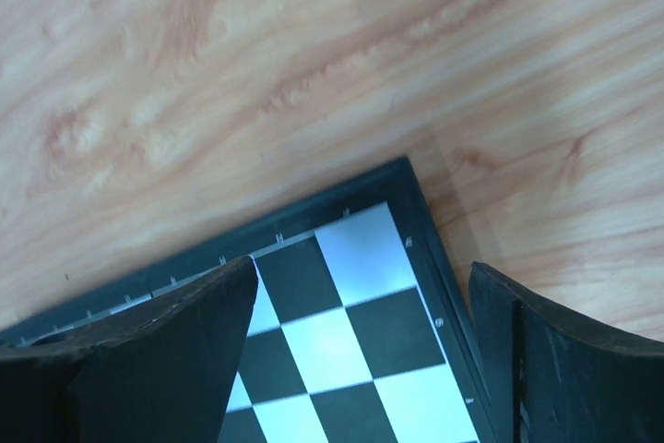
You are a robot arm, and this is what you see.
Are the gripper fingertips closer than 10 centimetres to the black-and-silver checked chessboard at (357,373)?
yes
